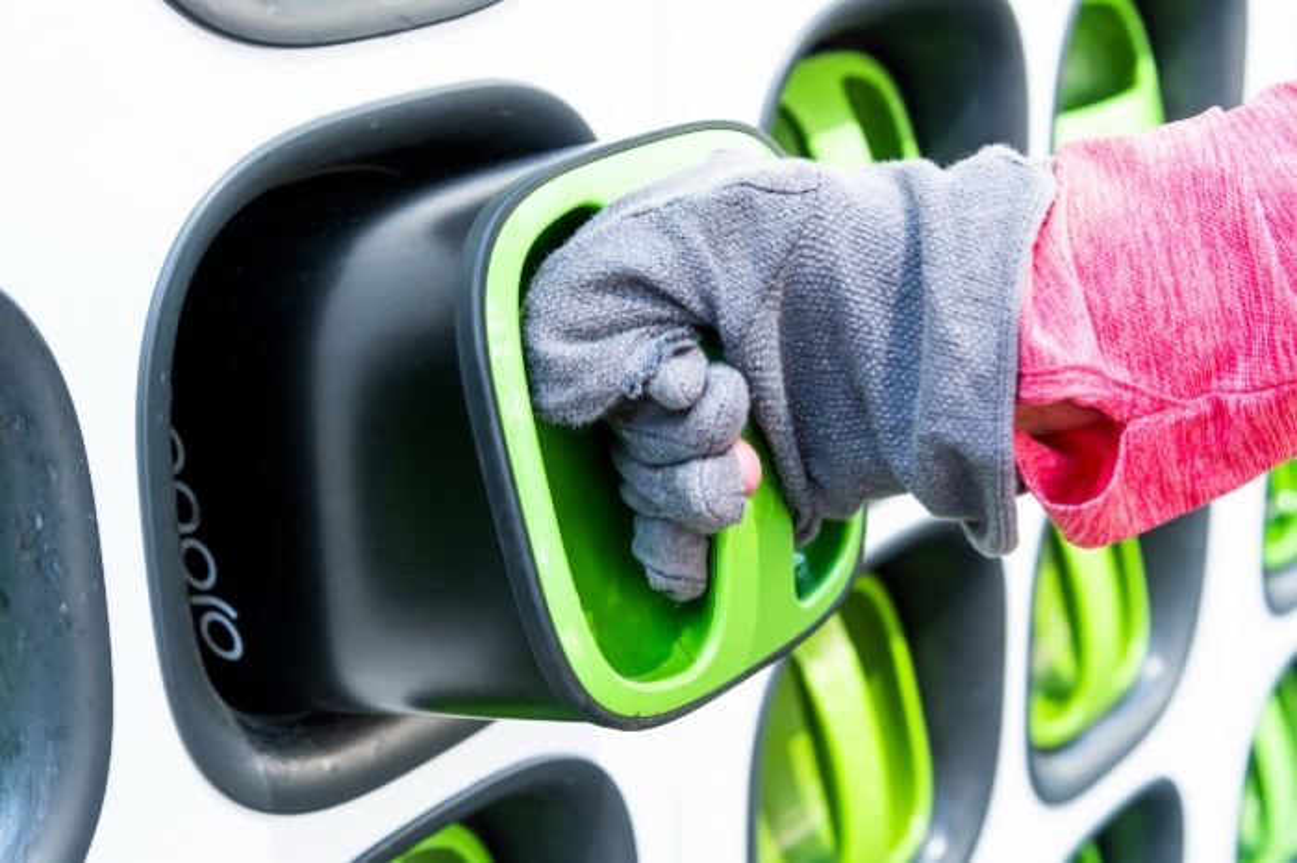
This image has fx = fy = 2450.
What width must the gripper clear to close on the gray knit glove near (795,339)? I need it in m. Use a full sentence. Side to side, the width of the gray knit glove near (795,339) is about 0.116 meters.
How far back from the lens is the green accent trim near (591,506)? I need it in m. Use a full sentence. In camera coordinates, the green accent trim near (591,506) has a depth of 0.794 meters.
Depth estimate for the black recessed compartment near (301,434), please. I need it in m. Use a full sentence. From the lens, the black recessed compartment near (301,434) is about 0.795 meters away.
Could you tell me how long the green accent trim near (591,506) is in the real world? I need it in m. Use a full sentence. The real-world length of the green accent trim near (591,506) comes to approximately 0.174 meters.
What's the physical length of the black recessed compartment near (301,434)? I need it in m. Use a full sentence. Along its longest axis, the black recessed compartment near (301,434) measures 0.234 meters.
